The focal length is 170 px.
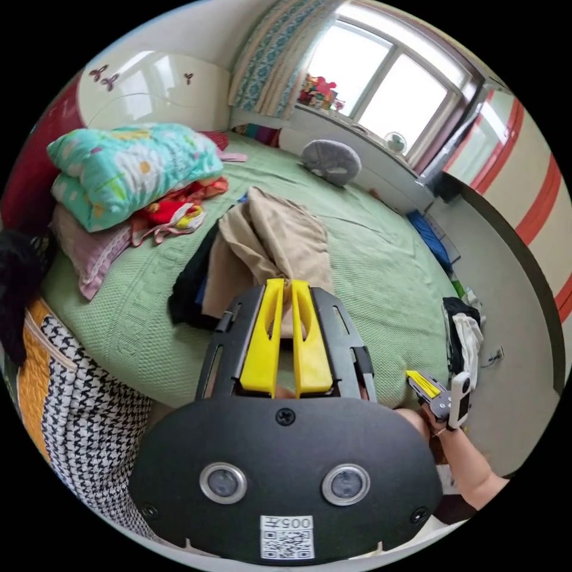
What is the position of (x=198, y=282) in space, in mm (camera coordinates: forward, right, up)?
(251, -148, 10)

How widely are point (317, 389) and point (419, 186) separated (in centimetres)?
205.4

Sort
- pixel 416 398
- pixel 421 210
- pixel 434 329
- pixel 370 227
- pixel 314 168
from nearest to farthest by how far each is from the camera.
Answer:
pixel 416 398, pixel 434 329, pixel 370 227, pixel 314 168, pixel 421 210

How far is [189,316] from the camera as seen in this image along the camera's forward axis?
25.4cm

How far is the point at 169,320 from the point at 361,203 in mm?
1243

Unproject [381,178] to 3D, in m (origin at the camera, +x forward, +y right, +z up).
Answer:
(1.225, 0.875, 1.038)

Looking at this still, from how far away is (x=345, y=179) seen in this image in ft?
3.232

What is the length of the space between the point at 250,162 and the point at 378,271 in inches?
33.63

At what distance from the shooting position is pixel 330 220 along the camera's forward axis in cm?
62.1

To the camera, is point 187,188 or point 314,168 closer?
point 187,188

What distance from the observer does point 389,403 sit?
1.039 ft

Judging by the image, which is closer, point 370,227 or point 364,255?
point 364,255

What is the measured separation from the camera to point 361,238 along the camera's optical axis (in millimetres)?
644

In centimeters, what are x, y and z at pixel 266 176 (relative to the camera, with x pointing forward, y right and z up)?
(69.8, -10.6, 54.5)

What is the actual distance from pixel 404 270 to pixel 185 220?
0.842 m

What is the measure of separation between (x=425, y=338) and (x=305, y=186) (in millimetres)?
883

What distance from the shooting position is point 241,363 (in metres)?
0.069

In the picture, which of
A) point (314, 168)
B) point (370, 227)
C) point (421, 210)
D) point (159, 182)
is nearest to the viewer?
point (159, 182)

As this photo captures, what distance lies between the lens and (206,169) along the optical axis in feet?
1.203

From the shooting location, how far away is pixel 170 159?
9.72 inches

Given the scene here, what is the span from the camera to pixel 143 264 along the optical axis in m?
0.271

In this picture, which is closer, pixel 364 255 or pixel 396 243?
pixel 364 255

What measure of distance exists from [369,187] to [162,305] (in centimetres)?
176.3
